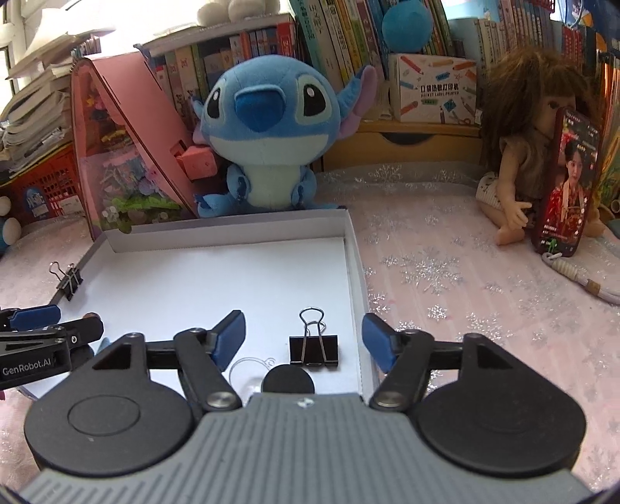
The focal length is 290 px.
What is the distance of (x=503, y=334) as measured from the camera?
18.4cm

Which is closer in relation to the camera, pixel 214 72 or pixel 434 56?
pixel 434 56

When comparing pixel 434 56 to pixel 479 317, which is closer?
pixel 479 317

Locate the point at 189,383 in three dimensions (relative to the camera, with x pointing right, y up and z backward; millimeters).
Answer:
(-29, -34, -62)

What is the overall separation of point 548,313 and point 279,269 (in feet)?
0.849

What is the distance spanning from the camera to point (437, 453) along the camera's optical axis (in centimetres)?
3.9

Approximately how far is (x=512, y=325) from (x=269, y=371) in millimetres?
196

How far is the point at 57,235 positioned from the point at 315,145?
0.462 metres

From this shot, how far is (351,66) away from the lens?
0.357 metres

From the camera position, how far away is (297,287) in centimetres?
24.8

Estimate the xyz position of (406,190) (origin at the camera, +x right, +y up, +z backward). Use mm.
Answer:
(128, 72, -351)

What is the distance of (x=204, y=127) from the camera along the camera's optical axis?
0.274 meters

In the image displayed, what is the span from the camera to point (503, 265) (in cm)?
24.3

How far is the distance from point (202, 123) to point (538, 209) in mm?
383

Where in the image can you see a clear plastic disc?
[248,368]

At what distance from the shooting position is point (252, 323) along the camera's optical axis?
0.725 ft

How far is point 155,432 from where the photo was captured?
4.2 cm

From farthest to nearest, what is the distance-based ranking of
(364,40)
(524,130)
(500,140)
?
(364,40), (500,140), (524,130)
